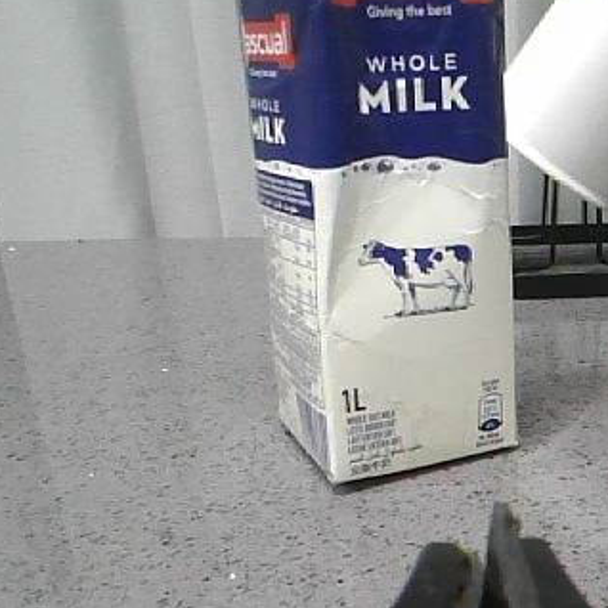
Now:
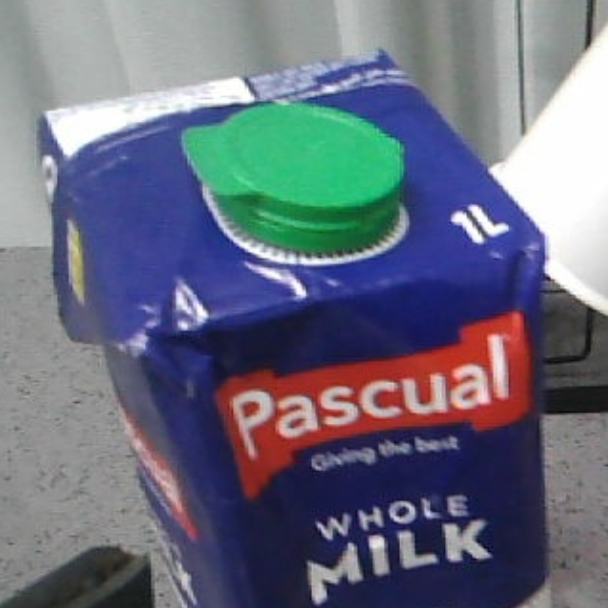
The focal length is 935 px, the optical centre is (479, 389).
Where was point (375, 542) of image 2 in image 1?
[400, 82]
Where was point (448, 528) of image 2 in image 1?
[444, 80]
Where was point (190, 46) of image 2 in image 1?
hidden
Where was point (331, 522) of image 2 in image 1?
[375, 60]
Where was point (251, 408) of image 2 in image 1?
out of view
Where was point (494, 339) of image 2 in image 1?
out of view
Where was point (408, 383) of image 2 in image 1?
out of view
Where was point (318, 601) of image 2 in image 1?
[363, 112]
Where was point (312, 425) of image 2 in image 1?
out of view
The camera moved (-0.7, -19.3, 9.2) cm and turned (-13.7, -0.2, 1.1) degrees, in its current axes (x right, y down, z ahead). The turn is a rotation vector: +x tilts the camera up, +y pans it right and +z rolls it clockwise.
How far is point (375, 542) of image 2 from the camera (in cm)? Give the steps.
Match in image 1: (400, 82)
Lens distortion: small
With the camera's turn undone = (400, 82) rotated by (13.7, 0.2, -1.1) degrees = (385, -190)
Disparity in y = -190 − 542 = -732 px
Pixels from centre = -190 − 389 = -579 px
Depth = (focal length × move down − pixels from centre × move ahead) / disparity = (935 × (-19.3) − (-579) × 9.2) / (-732) = (-18045.5 − (-5326.8)) / (-732) = -12718.7 / (-732) = 17.4 cm
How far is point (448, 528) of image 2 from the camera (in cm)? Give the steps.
Match in image 1: (444, 80)
Lens distortion: small
With the camera's turn undone = (444, 80) rotated by (13.7, 0.2, -1.1) degrees = (434, -194)
Disparity in y = -194 − 528 = -722 px
Pixels from centre = -194 − 389 = -583 px
Depth = (focal length × move down − pixels from centre × move ahead) / disparity = (935 × (-19.3) − (-583) × 9.2) / (-722) = (-18045.5 − (-5363.6)) / (-722) = -12681.9 / (-722) = 17.6 cm
